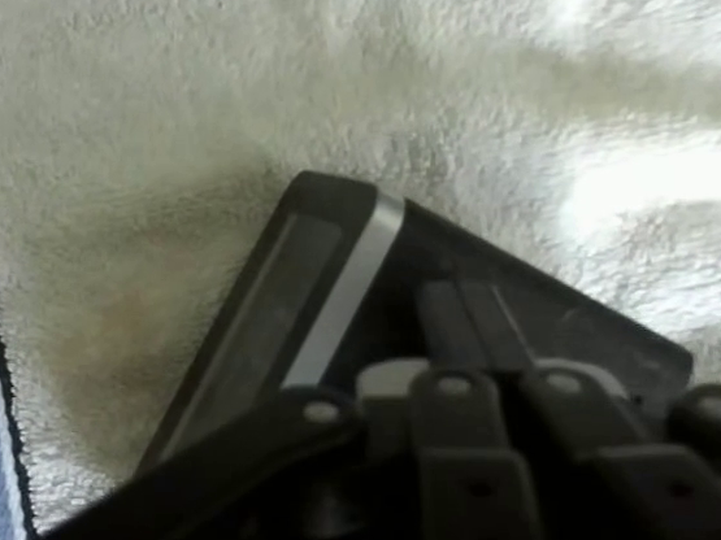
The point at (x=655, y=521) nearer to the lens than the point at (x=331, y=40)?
yes
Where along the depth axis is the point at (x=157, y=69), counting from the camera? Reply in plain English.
The point at (x=157, y=69) sits about 9.2 inches away.
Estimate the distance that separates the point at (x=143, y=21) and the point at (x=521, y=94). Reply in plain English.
It's about 3.8 inches.
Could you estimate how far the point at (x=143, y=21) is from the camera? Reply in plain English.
The point at (x=143, y=21) sits about 9.2 inches away.
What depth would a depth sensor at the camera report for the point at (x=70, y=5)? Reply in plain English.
The depth is 9.0 inches.
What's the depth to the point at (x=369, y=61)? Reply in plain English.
Depth: 9.4 inches.
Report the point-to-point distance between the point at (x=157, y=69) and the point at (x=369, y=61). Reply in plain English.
Looks like 2.1 inches.
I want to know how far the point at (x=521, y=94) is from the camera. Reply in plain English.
9.6 inches.
